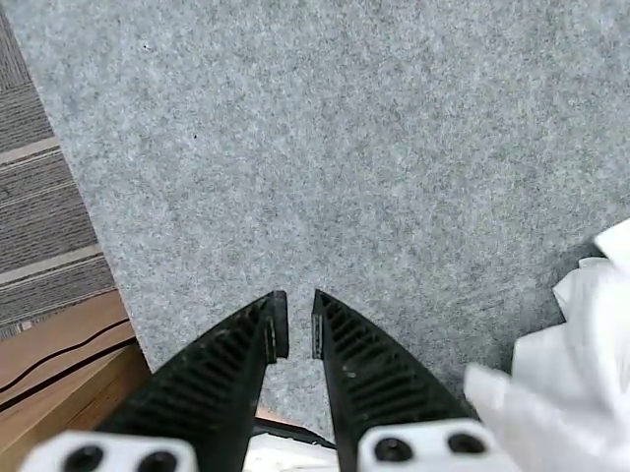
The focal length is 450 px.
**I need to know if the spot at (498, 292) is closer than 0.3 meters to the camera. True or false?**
True

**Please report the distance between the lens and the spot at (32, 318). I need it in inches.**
39.6 inches

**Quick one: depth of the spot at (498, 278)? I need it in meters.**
0.230 meters

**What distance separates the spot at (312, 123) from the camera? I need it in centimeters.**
22.6 centimeters

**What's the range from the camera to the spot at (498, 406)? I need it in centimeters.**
21.2 centimeters

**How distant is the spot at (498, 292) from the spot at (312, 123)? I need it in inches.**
5.0 inches

